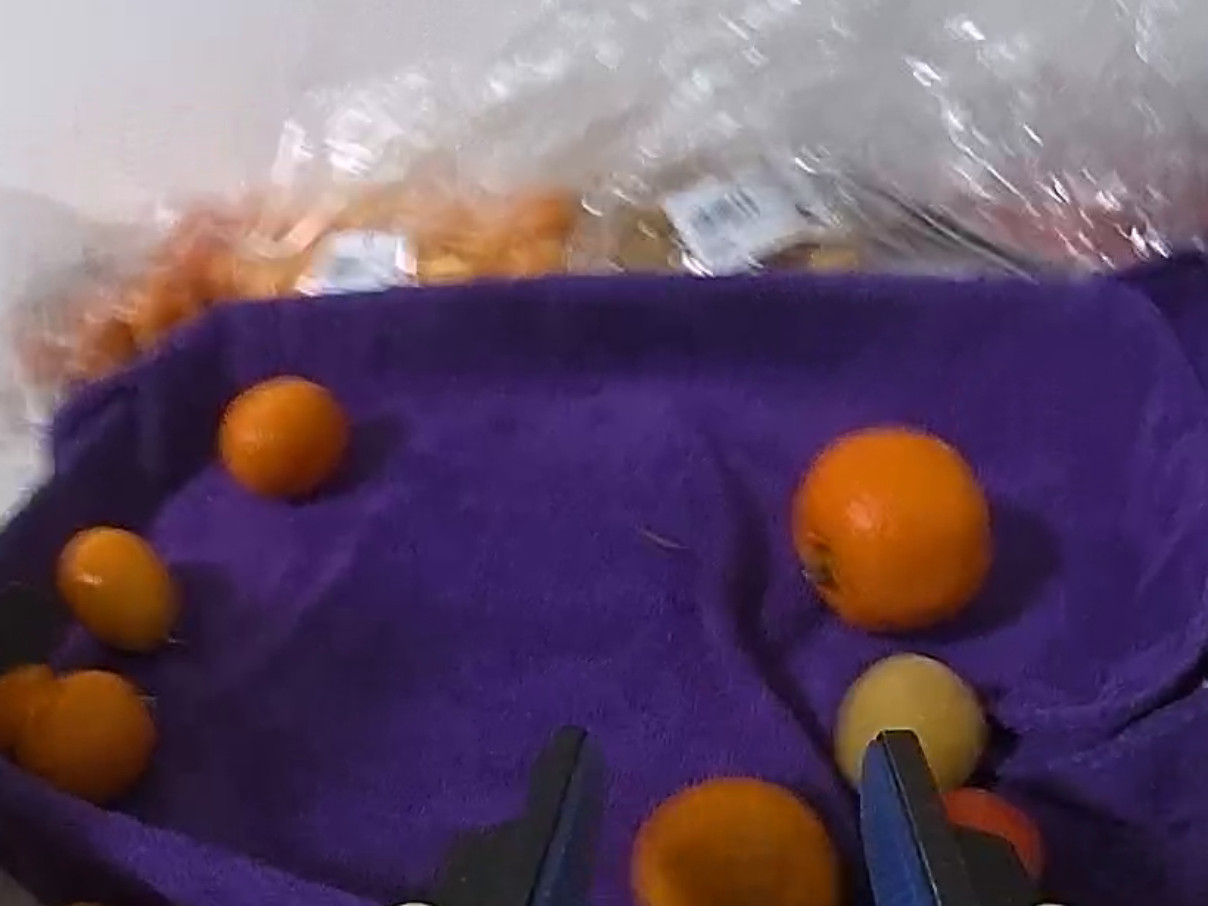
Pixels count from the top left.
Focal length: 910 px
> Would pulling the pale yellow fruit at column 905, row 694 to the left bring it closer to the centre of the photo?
yes
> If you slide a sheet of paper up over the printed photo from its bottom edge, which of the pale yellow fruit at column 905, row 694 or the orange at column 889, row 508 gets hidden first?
the pale yellow fruit
